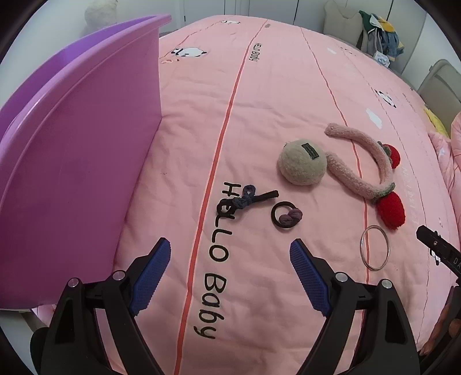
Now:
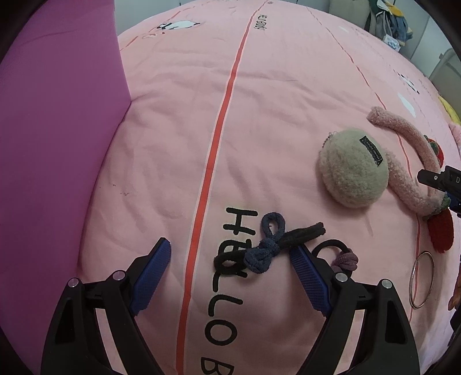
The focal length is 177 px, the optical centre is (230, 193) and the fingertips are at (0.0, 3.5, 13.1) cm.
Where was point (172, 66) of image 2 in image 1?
[188, 94]
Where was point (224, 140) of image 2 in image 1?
[223, 147]
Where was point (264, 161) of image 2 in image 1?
[246, 159]
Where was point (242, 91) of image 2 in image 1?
[235, 116]
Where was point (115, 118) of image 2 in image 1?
[151, 128]
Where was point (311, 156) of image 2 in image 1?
[274, 156]
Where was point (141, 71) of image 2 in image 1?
[166, 95]
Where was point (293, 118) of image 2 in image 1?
[266, 134]
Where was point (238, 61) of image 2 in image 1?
[235, 93]
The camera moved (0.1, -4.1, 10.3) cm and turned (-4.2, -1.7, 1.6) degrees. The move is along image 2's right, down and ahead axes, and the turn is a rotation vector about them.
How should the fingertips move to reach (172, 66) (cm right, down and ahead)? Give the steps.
Same point in image 1: (188, 94)
Lens distortion: too large to triangulate
Depth ~ 18.3 cm
Right of the camera ~ -7.8 cm
Down from the camera ~ -16.9 cm
From the fingertips = (right, down, depth) - fingertips = (-7.8, -16.9, 18.3) - (0.0, 3.5, 13.1) = (-7.8, -20.4, 5.2) cm
Between the fingers? no
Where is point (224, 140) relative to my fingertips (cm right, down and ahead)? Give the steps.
Same point in image 1: (223, 147)
Lens distortion: small
Without the rotation = (223, 147) rotated by (4.2, 1.7, -1.6) degrees = (227, 133)
Shift in y = 133 - 140 = -7 px, too small to triangulate
Depth ~ 14.3 cm
Right of the camera ~ -0.6 cm
Down from the camera ~ -4.4 cm
From the fingertips = (right, down, depth) - fingertips = (-0.6, -4.4, 14.3) - (0.0, 3.5, 13.1) = (-0.6, -7.9, 1.2) cm
Between the fingers? no
